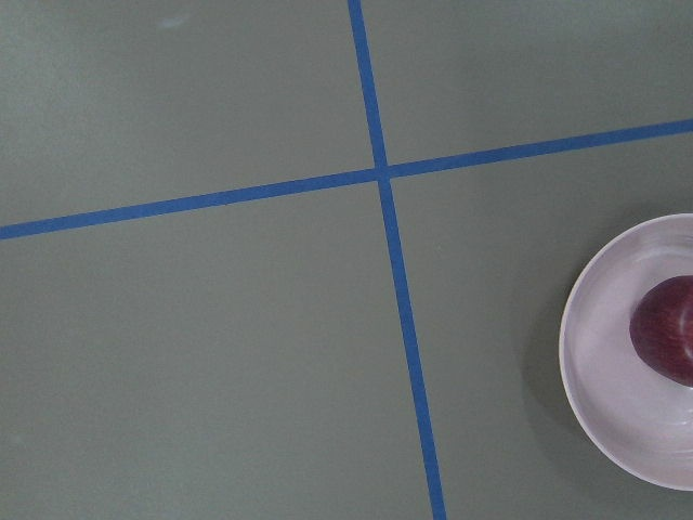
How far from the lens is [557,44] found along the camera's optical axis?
0.397 metres

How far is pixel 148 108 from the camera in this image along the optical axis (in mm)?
389

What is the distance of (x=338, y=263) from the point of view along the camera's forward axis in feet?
1.269

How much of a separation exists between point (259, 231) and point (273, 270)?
0.032m

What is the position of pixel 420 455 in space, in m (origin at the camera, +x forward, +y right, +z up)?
(0.382, 0.056, -0.147)

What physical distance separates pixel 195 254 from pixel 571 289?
29.1 centimetres

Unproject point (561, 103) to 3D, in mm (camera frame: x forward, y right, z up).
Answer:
(395, 169, 125)

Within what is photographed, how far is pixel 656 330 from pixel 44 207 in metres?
0.453

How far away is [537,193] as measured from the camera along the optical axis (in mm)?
392

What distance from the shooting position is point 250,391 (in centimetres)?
38.2

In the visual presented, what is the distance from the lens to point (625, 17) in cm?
39.9

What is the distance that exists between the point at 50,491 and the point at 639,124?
535mm

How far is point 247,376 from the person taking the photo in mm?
382

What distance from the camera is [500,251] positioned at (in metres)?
0.390

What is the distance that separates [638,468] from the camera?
36.0cm

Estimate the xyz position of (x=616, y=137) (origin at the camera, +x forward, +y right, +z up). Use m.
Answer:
(0.395, 0.213, 0.099)

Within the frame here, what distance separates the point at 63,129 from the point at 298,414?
0.932 feet

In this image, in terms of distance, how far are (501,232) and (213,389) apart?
0.252 meters
